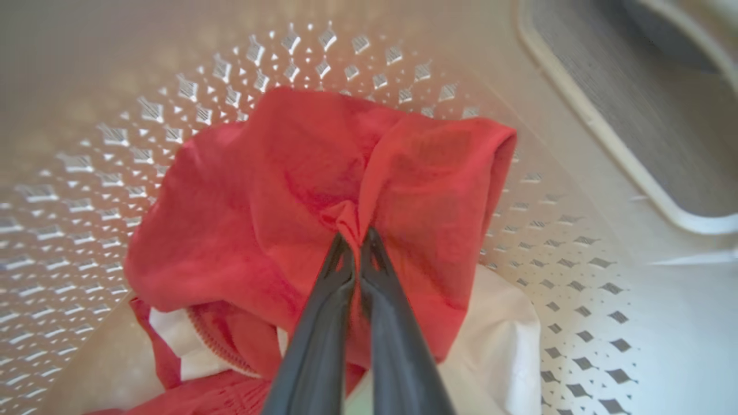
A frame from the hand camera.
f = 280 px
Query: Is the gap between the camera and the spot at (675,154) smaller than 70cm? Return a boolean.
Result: True
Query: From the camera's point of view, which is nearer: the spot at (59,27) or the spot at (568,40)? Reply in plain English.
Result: Checking the spot at (59,27) against the spot at (568,40), the one with less depth is the spot at (59,27).
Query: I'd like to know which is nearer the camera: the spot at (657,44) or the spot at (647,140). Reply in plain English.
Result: Depth-wise, of the spot at (657,44) and the spot at (647,140), the nearer is the spot at (657,44).
